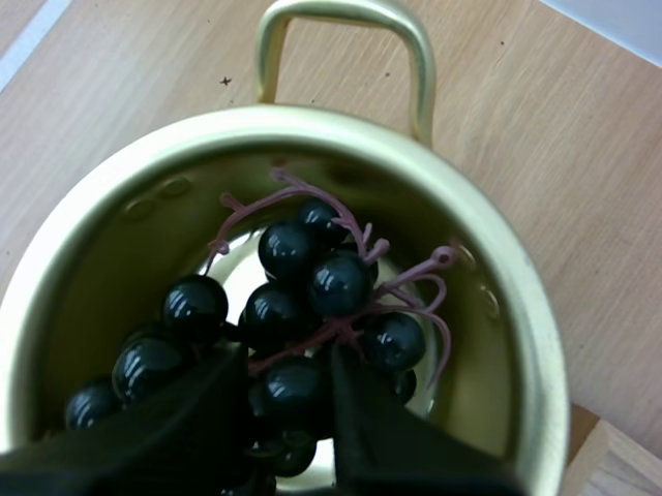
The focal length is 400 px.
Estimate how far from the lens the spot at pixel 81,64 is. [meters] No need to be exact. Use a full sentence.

Measured from the camera, the spot at pixel 81,64 is 0.21 m away.

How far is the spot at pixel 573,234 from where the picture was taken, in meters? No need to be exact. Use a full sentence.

The camera sees the spot at pixel 573,234 at a depth of 0.18 m.

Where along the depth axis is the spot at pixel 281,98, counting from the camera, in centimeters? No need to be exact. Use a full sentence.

The distance between the lens and the spot at pixel 281,98 is 20 cm.

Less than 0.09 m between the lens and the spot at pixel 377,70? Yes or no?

No

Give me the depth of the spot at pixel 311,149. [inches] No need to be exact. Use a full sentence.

From the lens, the spot at pixel 311,149 is about 5 in away.

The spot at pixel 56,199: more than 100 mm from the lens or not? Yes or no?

Yes

